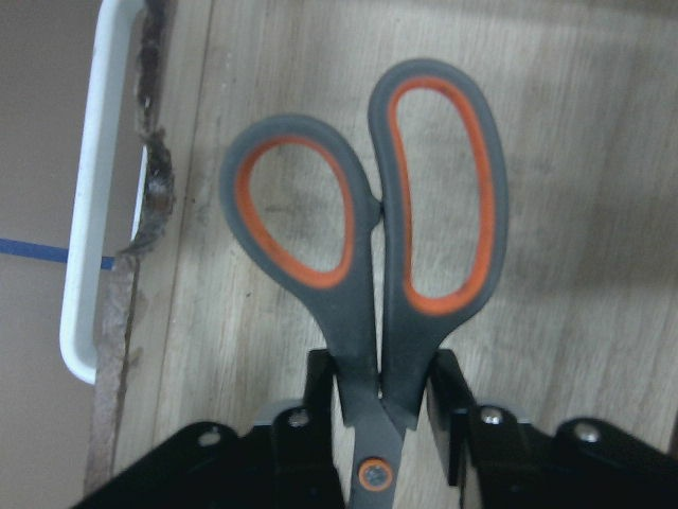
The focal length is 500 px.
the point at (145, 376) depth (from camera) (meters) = 0.204
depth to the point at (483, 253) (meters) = 0.168
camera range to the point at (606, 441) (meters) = 0.102
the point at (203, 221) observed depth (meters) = 0.219
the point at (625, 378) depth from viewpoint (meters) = 0.232
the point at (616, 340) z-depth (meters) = 0.229
